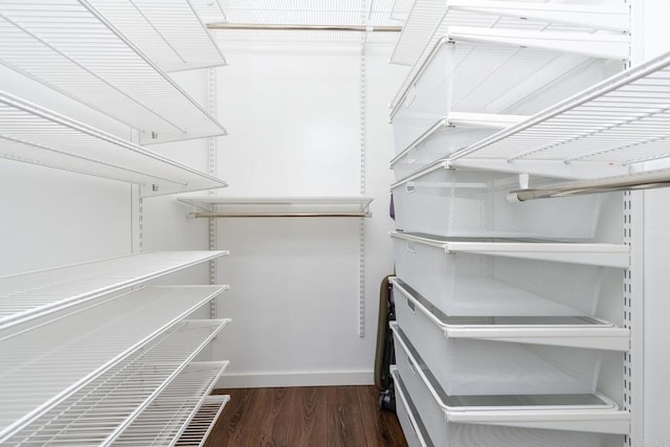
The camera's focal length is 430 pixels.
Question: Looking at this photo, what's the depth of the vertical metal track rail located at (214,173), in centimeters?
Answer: The vertical metal track rail located at (214,173) sits about 250.1 cm away.

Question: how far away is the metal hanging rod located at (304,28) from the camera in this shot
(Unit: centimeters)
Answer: Depth: 228.3 cm.

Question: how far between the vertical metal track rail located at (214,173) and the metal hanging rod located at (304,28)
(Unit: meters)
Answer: ~0.944 m

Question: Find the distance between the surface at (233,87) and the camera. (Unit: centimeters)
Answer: It's 250.1 cm away.

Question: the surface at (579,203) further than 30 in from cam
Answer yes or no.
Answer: yes

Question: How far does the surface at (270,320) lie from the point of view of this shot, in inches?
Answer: The surface at (270,320) sits about 99.5 in away.

